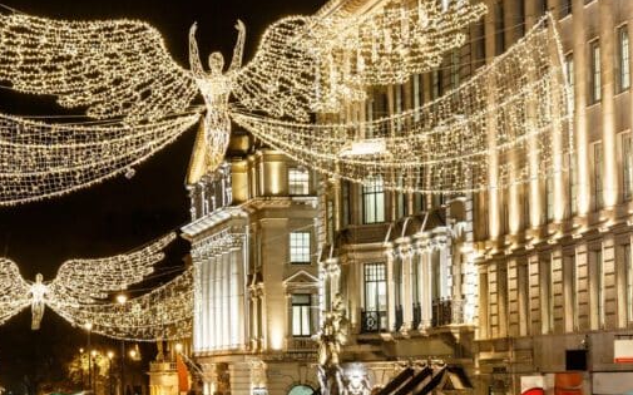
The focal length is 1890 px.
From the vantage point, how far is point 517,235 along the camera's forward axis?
57.9 metres

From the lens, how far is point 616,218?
4916 cm

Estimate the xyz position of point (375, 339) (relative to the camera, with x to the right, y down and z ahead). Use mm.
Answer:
(2341, 5628, 75141)

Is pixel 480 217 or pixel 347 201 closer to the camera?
pixel 480 217

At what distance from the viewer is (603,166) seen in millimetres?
50622

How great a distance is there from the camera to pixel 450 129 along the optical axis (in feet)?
206

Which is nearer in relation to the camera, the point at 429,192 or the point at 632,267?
the point at 632,267

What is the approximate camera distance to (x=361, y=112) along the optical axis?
7678 cm

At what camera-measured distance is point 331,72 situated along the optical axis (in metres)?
66.3

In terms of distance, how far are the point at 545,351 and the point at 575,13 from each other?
994cm

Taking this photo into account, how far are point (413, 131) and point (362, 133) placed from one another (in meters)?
7.27

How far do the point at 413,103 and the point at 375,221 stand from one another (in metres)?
7.56

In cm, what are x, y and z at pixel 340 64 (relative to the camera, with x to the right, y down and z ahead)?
(92, -514, 7309)

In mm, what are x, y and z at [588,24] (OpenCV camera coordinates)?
(7445, -4734, 51664)

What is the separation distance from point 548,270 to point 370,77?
17.0 meters

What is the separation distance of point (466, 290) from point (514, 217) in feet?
19.7

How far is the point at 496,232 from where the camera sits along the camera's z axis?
198 ft

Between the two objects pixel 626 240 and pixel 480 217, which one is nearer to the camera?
pixel 626 240

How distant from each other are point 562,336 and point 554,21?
9000mm

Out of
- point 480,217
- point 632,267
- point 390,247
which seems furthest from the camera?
point 390,247

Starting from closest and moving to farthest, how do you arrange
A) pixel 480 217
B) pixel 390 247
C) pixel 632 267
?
pixel 632 267, pixel 480 217, pixel 390 247

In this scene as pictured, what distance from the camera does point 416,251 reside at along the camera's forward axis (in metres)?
69.7

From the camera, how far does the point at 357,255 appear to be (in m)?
76.5
